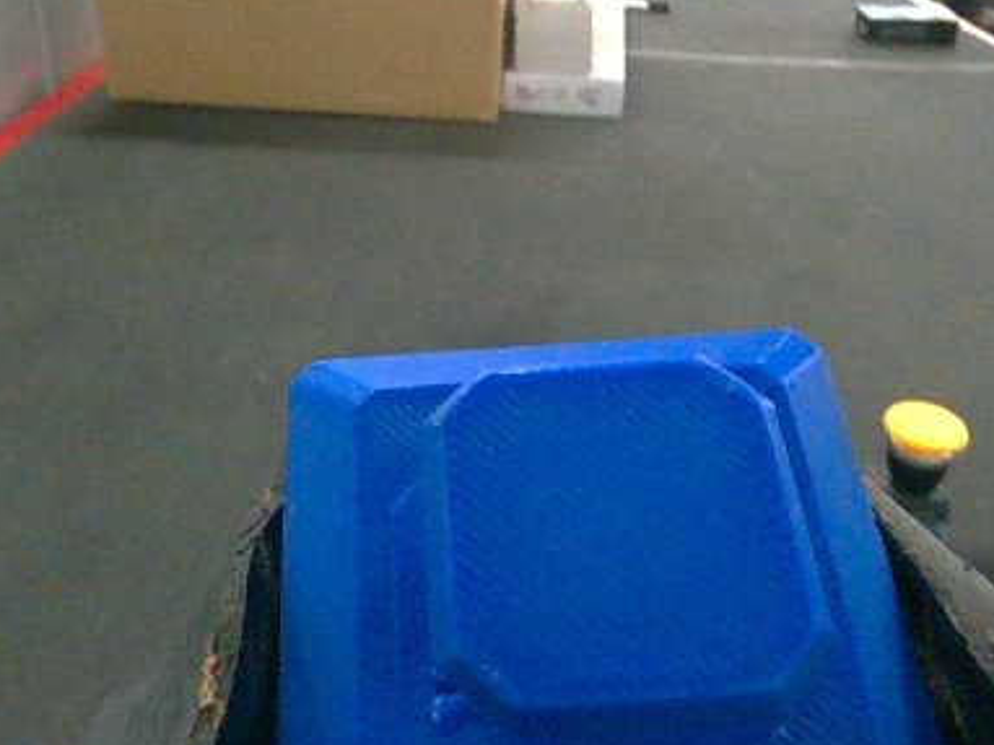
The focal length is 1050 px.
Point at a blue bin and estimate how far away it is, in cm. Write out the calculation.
Location: (595, 626)
Endpoints: (284, 600), (894, 595)
Span in pixels = √((894 − 284)² + (600 − 595)²) = 610 px
Actual span ≈ 4.4 cm
Distance = focal length × actual span / span in pixels = 1050 × 4.4 / 610 = 7.6 cm
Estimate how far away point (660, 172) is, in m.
1.06
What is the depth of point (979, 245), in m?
0.92
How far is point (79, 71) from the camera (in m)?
1.34
